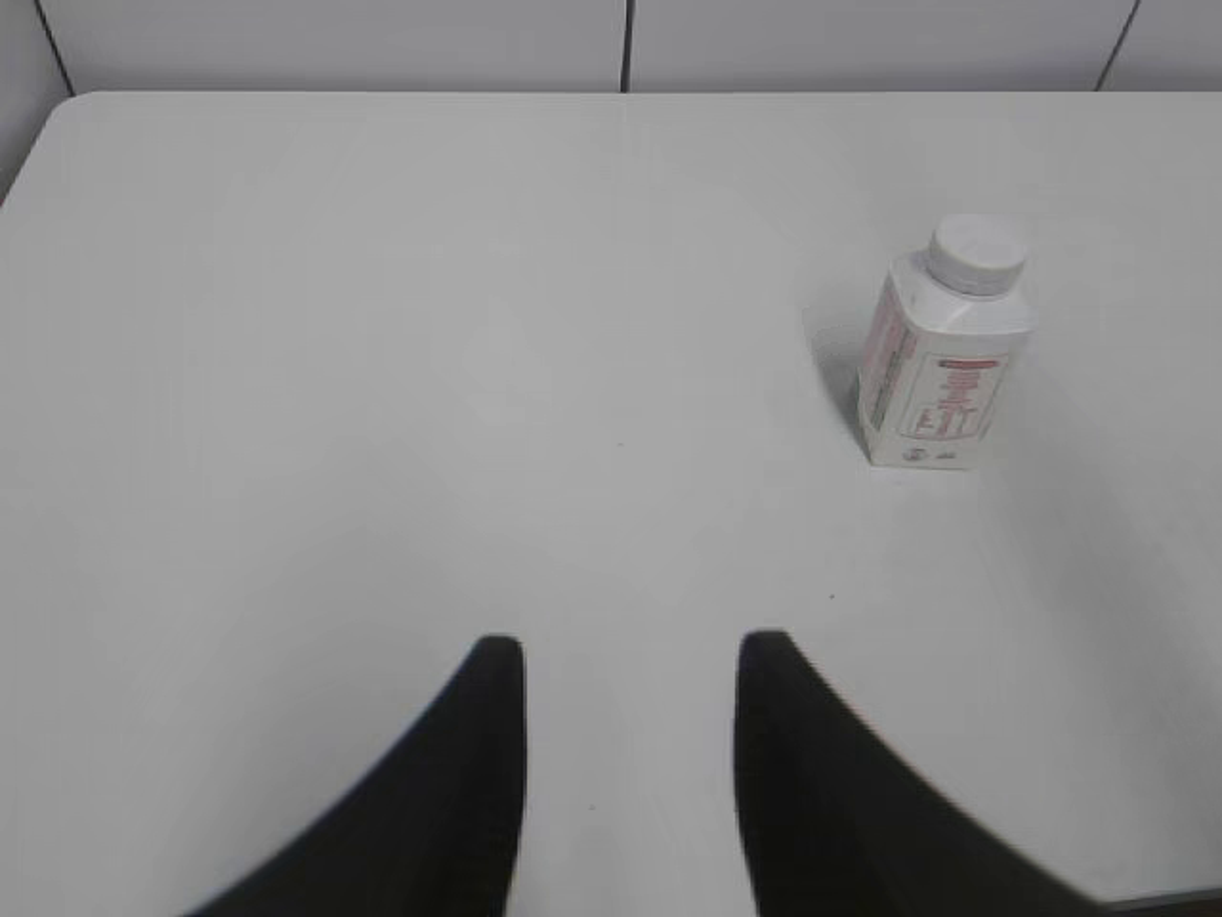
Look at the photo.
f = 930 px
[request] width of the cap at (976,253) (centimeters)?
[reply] Approximately 3.4 centimeters.
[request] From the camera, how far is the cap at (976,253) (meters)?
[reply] 0.360 meters from the camera.
